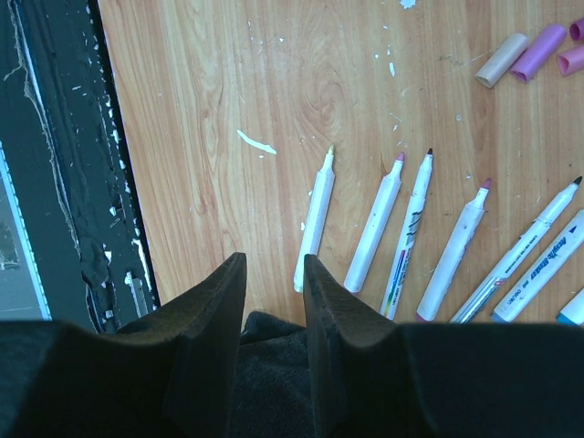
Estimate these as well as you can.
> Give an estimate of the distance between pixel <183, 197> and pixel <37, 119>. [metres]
Best guess: 0.147 m.
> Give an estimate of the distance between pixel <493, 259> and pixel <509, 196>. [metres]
Best guess: 0.045 m.
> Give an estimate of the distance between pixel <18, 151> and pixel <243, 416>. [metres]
Best guess: 0.296 m.
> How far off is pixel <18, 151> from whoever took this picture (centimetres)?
Approximately 31.1 cm.
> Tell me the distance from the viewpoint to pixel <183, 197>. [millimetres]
Maybe 288 mm.
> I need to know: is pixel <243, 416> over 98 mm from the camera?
Yes.
